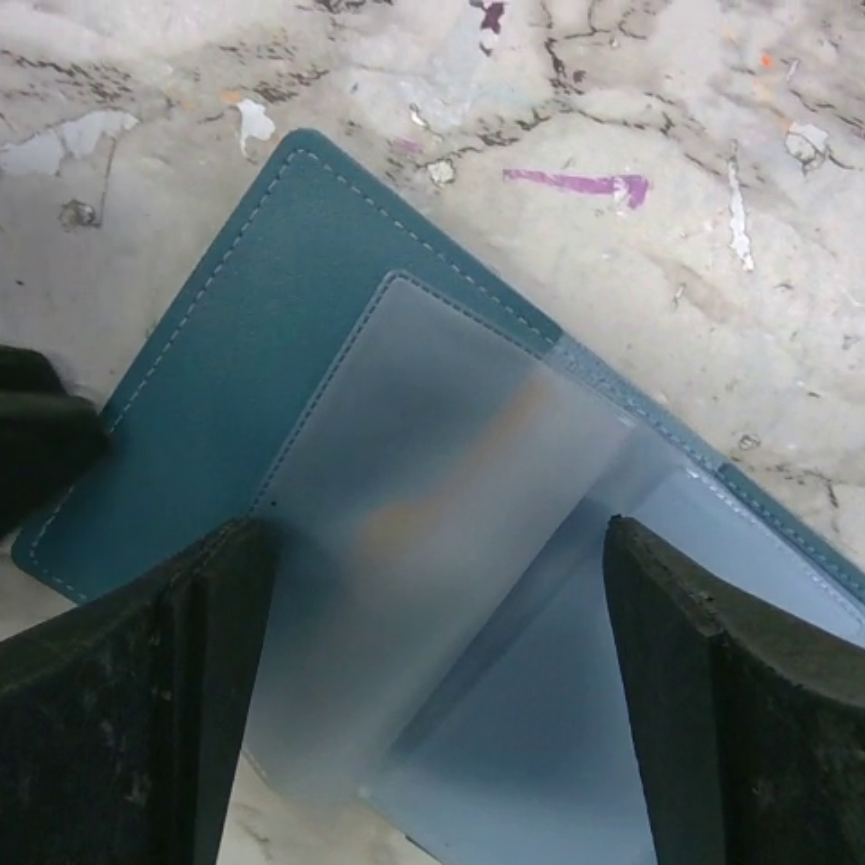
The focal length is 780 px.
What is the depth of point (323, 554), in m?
0.15
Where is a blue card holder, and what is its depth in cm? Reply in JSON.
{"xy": [357, 400], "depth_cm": 14.9}
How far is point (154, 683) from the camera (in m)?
0.09
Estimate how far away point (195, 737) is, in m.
0.11
